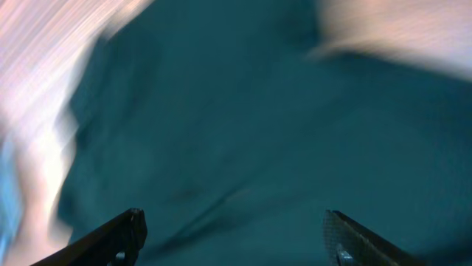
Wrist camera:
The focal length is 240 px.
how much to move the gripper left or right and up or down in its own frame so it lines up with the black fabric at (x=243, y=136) Right: 1.0 centimetres, down: 4.4 centimetres
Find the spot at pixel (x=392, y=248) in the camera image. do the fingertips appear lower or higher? Higher
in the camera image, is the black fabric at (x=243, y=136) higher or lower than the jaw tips Higher
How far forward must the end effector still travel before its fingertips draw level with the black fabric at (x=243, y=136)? Around 17.0 centimetres
